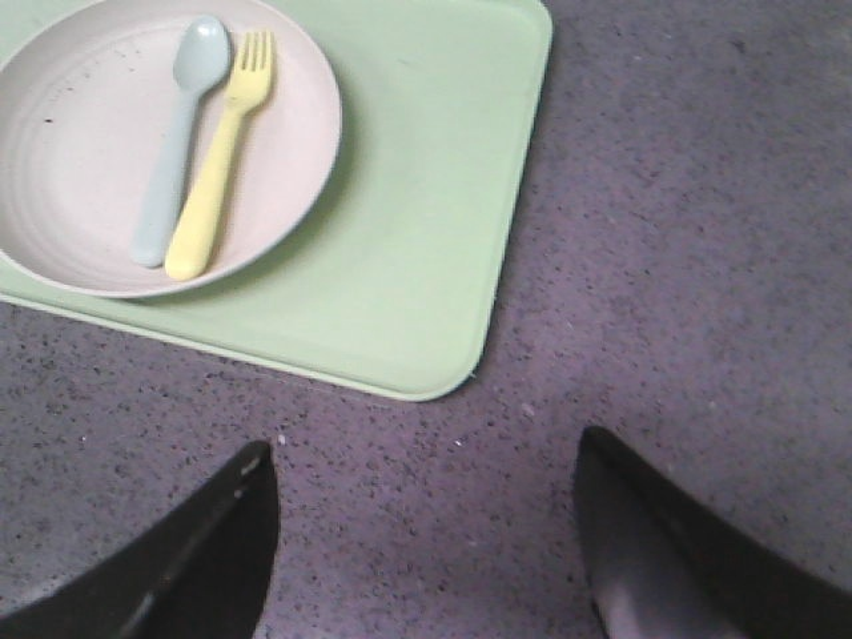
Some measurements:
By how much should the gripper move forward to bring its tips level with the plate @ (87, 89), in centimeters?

30.5

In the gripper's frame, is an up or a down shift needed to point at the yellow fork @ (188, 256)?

down

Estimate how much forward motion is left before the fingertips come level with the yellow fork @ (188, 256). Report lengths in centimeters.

21.7

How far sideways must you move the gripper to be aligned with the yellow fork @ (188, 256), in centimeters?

left 12.1

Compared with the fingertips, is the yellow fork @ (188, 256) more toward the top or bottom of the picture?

top

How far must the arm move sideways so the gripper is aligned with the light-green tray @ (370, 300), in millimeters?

left 31

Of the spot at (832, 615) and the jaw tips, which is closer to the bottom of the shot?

the spot at (832, 615)

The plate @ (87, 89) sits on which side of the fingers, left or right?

left

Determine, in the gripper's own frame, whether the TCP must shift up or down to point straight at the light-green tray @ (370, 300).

down

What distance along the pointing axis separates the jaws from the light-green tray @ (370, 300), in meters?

0.216

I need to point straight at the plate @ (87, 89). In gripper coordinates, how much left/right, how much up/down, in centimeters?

left 20.0; up 5.3

